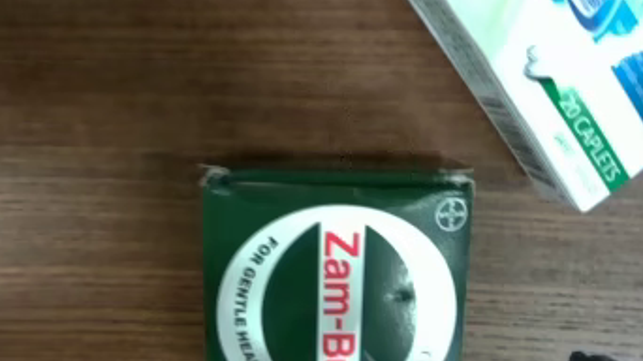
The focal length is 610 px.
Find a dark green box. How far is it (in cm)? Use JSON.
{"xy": [337, 245], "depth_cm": 13.4}
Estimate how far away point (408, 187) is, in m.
0.13
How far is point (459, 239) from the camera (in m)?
0.14
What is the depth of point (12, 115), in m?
0.16
